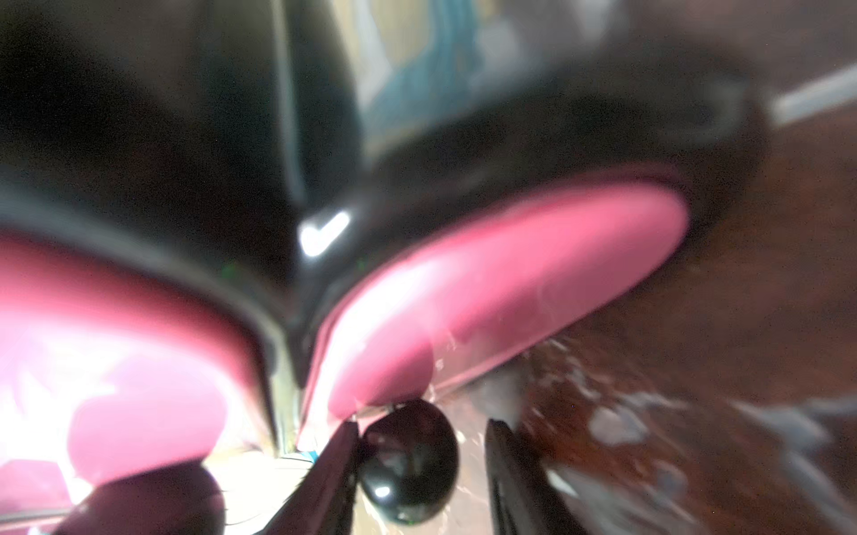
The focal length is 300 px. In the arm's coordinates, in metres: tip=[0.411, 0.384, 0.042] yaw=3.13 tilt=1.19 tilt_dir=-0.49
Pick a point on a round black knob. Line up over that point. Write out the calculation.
Round black knob: pixel (408, 467)
Going straight down, the gripper lands at: (423, 434)
Offset right in the picture ~ 0.011 m (as if seen from straight overhead; perspective puts the point's pixel left of the landing spot)
Offset up in the picture ~ -0.001 m
Picture right, in the arm's axes = (cos(yaw), sin(yaw)) = (cos(3.13), sin(3.13)) = (-1.000, 0.012)
Picture up, in the arm's axes = (-sin(yaw), cos(yaw)) = (-0.012, -1.000)
Move = offset right * picture right + offset up * picture up = 0.011 * (-1.000, 0.012) + (-0.001) * (-0.012, -1.000) = (-0.011, 0.001) m
Goal = tip + move = (0.411, 0.384) + (-0.011, 0.001) = (0.400, 0.385) m
Distance to move = sqrt((-0.011)**2 + 0.001**2) = 0.011 m
Lined up already (within 0.02 m)? 0.011 < 0.02, so yes
